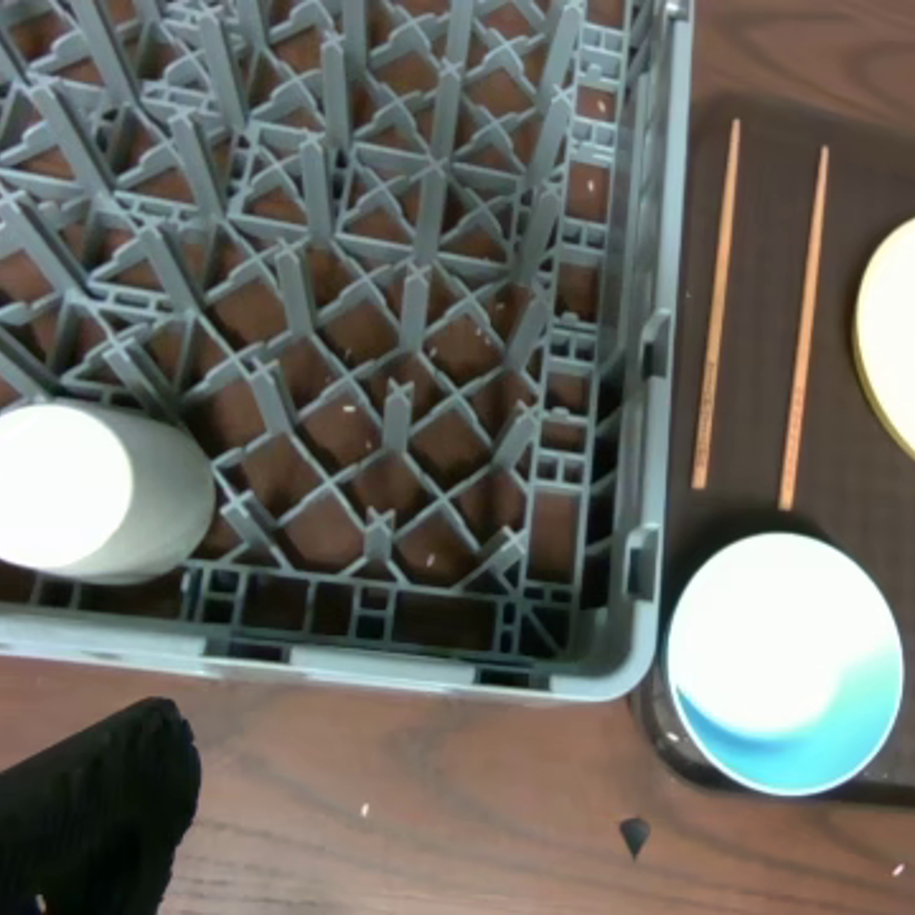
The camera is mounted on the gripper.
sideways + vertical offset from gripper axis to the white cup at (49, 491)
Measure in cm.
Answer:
Left 18.1 centimeters / down 6.2 centimeters
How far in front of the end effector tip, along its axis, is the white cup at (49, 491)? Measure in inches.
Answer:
Approx. 7.0 inches
